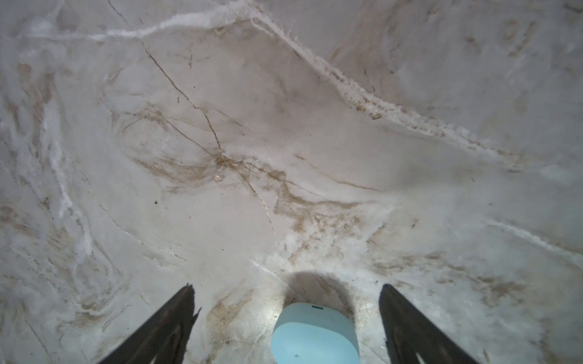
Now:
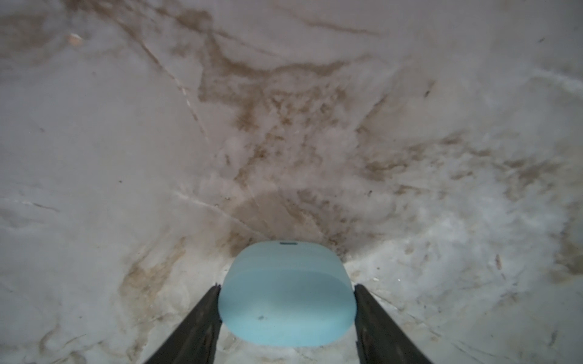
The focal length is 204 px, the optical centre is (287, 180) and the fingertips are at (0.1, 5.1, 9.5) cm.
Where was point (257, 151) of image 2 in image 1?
[304, 244]
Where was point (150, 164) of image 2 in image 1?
[240, 243]
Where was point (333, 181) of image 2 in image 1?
[351, 270]
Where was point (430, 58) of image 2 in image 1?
[414, 206]
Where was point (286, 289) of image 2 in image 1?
[315, 340]
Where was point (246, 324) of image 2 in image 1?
[286, 357]
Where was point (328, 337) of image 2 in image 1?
out of view
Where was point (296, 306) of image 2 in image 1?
[320, 353]
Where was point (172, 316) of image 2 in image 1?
[235, 342]
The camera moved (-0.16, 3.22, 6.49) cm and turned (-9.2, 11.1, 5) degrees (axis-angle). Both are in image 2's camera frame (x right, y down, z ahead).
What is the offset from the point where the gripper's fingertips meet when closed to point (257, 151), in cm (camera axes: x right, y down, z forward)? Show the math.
Same point in image 1: (304, 244)
Lens distortion: small, but non-square pixels can throw off triangulation
Estimated depth ~ 9.3 cm
Right of the camera = (x - centre x) * depth / focal length = (257 - 287) * 9.3 / 204 = -1.4 cm
Down from the camera = (y - centre y) * depth / focal length = (151 - 180) * 9.3 / 204 = -1.3 cm
From the fingertips = (right, down, depth) - fingertips = (-1.4, -1.3, 9.3) - (0.1, 5.1, 9.5) = (-1.5, -6.4, -0.2) cm
Between the fingers? no
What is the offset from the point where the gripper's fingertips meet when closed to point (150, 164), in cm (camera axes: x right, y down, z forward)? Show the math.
Same point in image 1: (240, 243)
Lens distortion: small
Corrected for the turn = (240, 243) rotated by (9.2, -11.1, -5) degrees = (203, 217)
Shift in x = 203 - 150 = 53 px
Pixels from centre = 203 - 287 = -84 px
Depth = (focal length * move right - pixels from centre * move ahead) / shift = (204 * (-0.16) - (-84) * 6.49) / 53 = (-32.64 - (-545.16)) / 53 = 512.52 / 53 = 9.7 cm
Right of the camera = (x - centre x) * depth / focal length = (150 - 287) * 9.7 / 204 = -6.5 cm
Down from the camera = (y - centre y) * depth / focal length = (164 - 180) * 9.7 / 204 = -0.8 cm
From the fingertips = (right, down, depth) - fingertips = (-6.5, -0.8, 9.7) - (0.1, 5.1, 9.5) = (-6.6, -5.9, 0.2) cm
Between the fingers? no
